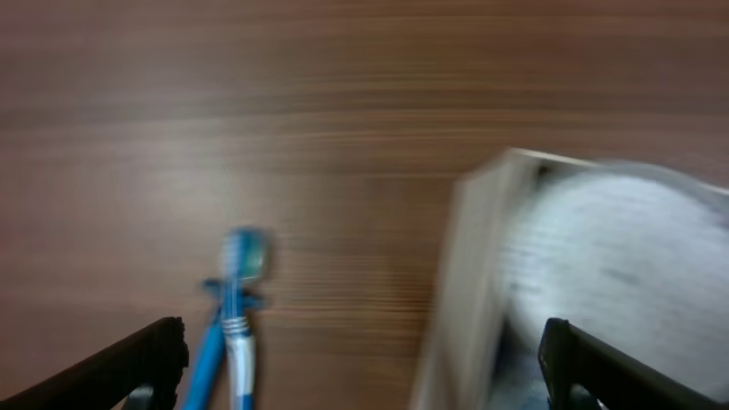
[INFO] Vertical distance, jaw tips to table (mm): 151
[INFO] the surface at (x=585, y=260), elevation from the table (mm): 114
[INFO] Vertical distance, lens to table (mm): 248
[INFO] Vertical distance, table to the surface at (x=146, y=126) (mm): 0
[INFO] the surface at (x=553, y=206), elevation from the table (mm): 111
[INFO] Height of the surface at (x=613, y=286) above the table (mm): 115
